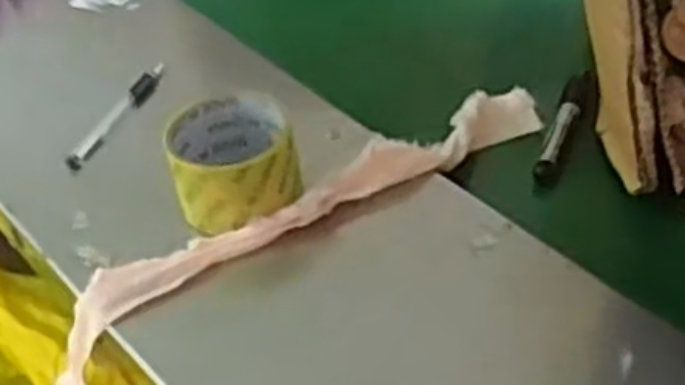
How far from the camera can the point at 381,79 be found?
1255mm

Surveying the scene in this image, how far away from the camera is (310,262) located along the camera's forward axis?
0.675 meters

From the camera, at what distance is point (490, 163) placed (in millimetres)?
759

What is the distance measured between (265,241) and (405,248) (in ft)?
0.300

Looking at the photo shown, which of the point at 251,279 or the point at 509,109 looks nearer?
the point at 251,279

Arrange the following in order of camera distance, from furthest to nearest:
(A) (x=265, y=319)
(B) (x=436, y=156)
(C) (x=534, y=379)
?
(B) (x=436, y=156), (A) (x=265, y=319), (C) (x=534, y=379)

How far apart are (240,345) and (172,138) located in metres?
0.158

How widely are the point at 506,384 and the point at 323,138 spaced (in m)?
0.266

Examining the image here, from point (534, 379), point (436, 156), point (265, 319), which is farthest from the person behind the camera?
point (436, 156)

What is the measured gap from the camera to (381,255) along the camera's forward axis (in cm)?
66.9

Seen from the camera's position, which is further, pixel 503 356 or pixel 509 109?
pixel 509 109

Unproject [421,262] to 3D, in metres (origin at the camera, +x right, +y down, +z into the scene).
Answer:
(0.050, 0.044, 0.658)

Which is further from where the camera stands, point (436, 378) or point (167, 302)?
point (167, 302)

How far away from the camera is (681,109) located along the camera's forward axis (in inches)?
26.83

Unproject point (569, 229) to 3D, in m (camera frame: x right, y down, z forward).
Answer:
(0.161, 0.026, 0.729)

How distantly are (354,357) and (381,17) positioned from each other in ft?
2.297

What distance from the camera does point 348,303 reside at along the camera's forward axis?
0.641m

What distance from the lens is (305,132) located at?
30.21 inches

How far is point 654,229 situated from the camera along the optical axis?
2.304 feet

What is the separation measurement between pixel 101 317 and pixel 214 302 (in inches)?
2.71

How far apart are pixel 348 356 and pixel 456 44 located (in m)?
0.753

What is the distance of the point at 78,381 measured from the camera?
0.682 metres

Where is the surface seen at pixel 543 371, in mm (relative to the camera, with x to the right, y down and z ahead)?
(112, 100, 572)
